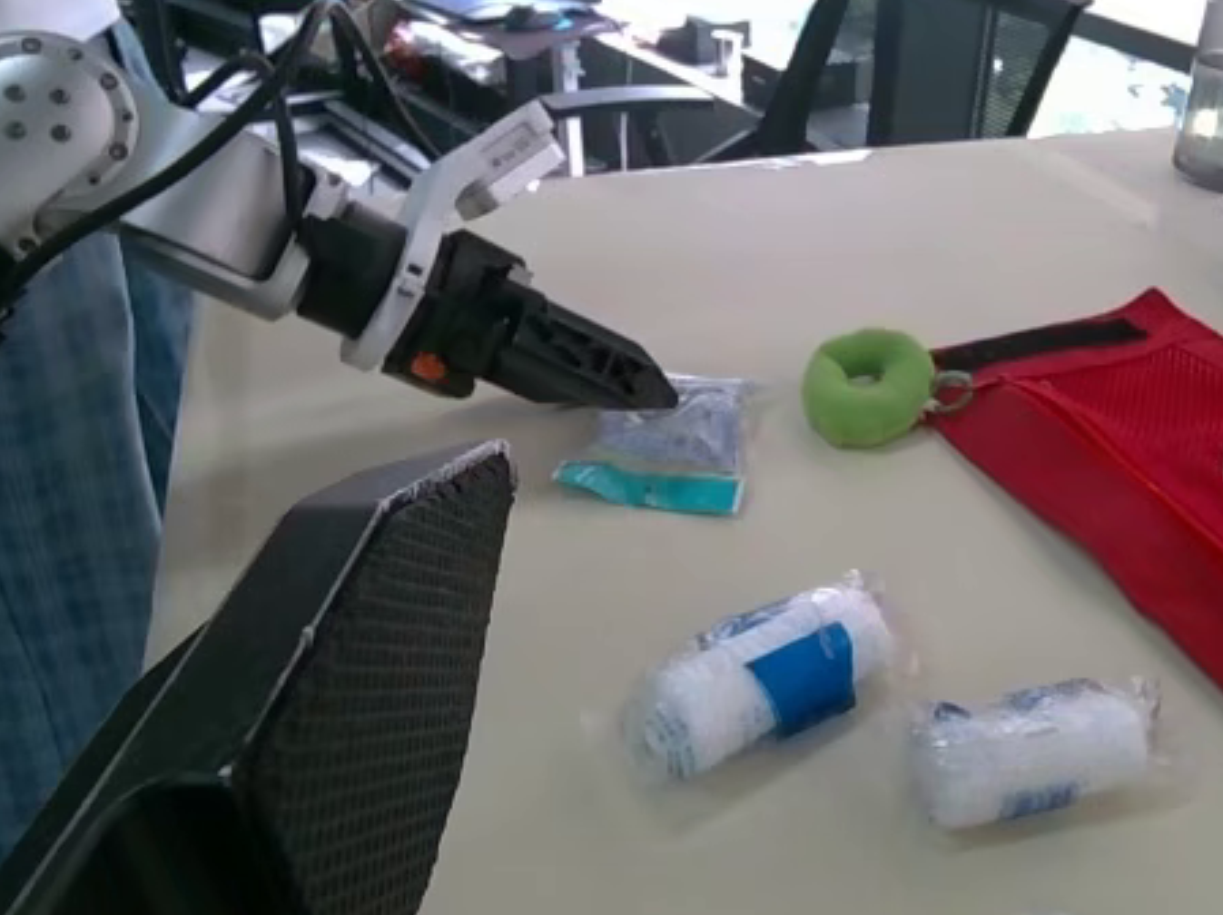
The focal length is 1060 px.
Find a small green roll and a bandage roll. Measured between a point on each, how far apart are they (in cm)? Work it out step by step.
Small green roll: at (867, 382), depth ≈ 49.4 cm
Bandage roll: at (774, 668), depth ≈ 31.9 cm
Gap in the image plane ≈ 10.2 cm
Depth gap = 49.4 - 31.9 = 17.5 cm
Distance = √(gap in the image plane² + depth gap²) = √(10.2² + 17.5²) = 20.3 cm
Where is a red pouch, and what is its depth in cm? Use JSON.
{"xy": [1101, 418], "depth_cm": 46.3}
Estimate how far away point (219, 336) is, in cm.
53.3
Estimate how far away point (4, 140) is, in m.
0.329
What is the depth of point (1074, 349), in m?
0.529
